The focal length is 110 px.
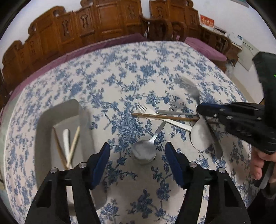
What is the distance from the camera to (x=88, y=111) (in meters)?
0.232

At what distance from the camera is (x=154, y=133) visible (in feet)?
0.656

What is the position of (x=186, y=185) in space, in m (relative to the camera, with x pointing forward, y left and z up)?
(0.060, -0.035, -0.050)

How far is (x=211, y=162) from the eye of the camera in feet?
0.526

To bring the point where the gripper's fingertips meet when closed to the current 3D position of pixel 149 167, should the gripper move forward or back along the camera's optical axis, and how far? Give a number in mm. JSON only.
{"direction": "forward", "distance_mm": 37}

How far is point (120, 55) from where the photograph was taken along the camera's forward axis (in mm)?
373

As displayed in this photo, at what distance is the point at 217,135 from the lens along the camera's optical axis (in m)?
0.189

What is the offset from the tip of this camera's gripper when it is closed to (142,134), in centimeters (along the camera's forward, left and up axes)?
(6.9, -0.9, 0.2)

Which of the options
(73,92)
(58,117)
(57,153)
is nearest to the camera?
(57,153)

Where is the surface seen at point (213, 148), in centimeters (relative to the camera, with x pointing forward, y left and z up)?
(17.4, -15.8, -6.7)

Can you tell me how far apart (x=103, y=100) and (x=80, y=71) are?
206 mm

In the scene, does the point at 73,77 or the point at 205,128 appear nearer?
the point at 205,128

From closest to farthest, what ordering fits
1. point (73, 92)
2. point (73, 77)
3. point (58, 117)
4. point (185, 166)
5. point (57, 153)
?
point (185, 166) < point (57, 153) < point (58, 117) < point (73, 92) < point (73, 77)

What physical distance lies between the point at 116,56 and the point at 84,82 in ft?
0.584

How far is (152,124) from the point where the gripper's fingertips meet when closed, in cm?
8.7

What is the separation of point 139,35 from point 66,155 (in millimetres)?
1105

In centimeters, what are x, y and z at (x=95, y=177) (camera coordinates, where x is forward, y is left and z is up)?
(6.9, 3.3, -4.8)

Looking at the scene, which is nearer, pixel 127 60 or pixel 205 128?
pixel 205 128

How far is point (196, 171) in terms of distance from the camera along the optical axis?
0.065 meters

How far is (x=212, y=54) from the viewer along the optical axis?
2.133 feet

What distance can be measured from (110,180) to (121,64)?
1.112 ft

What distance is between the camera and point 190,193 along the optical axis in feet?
0.157

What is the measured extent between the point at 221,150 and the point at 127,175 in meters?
0.179

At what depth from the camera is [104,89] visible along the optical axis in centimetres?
26.7

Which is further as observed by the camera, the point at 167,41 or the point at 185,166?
the point at 167,41

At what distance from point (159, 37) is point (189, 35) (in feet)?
2.441

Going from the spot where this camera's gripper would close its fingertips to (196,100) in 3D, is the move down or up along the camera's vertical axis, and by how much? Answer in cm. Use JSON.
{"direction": "up", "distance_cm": 6.4}
